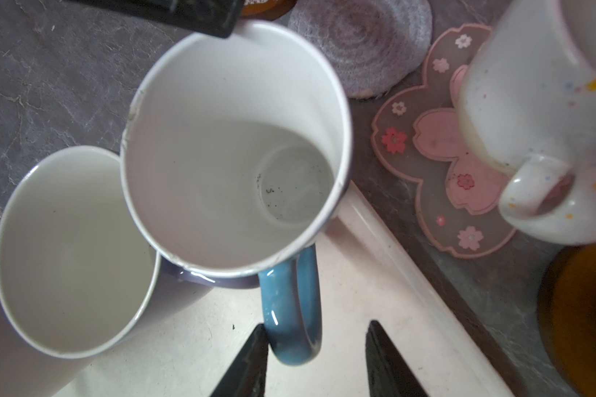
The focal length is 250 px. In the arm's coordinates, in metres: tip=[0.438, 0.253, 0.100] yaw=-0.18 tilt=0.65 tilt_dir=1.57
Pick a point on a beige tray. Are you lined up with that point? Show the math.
Beige tray: pixel (180, 364)
Going straight down, the gripper lands at: (315, 340)
Gap right in the picture ≈ -0.113 m
Gap up in the picture ≈ -0.050 m
Picture right, in the arm's axes = (cos(yaw), sin(yaw)) = (cos(-0.18), sin(-0.18)) = (0.984, -0.179)
Picture up, in the arm's axes = (-sin(yaw), cos(yaw)) = (0.179, 0.984)
Move = gap right × picture right + gap up × picture up = -0.113 × (0.984, -0.179) + (-0.050) × (0.179, 0.984) = (-0.120, -0.029) m
Goal = tip + move = (0.438, 0.253) + (-0.120, -0.029) = (0.318, 0.224) m
Distance to move = √((-0.120)² + (-0.029)²) = 0.123 m
Lined up (within 0.02 m)? 0.123 ≥ 0.02, so no
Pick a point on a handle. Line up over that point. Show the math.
Handle: pixel (293, 315)
Going straight down, the gripper lands at: (315, 340)
Gap right in the picture ≈ -0.006 m
Gap up in the picture ≈ 0.010 m
Picture right, in the arm's axes = (cos(yaw), sin(yaw)) = (cos(-0.18), sin(-0.18)) = (0.984, -0.179)
Picture up, in the arm's axes = (-sin(yaw), cos(yaw)) = (0.179, 0.984)
Move = gap right × picture right + gap up × picture up = -0.006 × (0.984, -0.179) + 0.010 × (0.179, 0.984) = (-0.004, 0.011) m
Goal = tip + move = (0.438, 0.253) + (-0.004, 0.011) = (0.434, 0.264) m
Distance to move = √((-0.004)² + 0.011²) = 0.012 m
Already lined up (within 0.02 m)? 0.012 < 0.02, so yes
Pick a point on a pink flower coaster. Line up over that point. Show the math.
Pink flower coaster: pixel (437, 145)
Going straight down, the gripper lands at: (315, 340)
Gap right in the picture ≈ 0.076 m
Gap up in the picture ≈ 0.099 m
Picture right, in the arm's axes = (cos(yaw), sin(yaw)) = (cos(-0.18), sin(-0.18)) = (0.984, -0.179)
Picture up, in the arm's axes = (-sin(yaw), cos(yaw)) = (0.179, 0.984)
Move = gap right × picture right + gap up × picture up = 0.076 × (0.984, -0.179) + 0.099 × (0.179, 0.984) = (0.093, 0.084) m
Goal = tip + move = (0.438, 0.253) + (0.093, 0.084) = (0.531, 0.337) m
Distance to move = √(0.093² + 0.084²) = 0.125 m
Already lined up (within 0.02 m)? 0.125 ≥ 0.02, so no
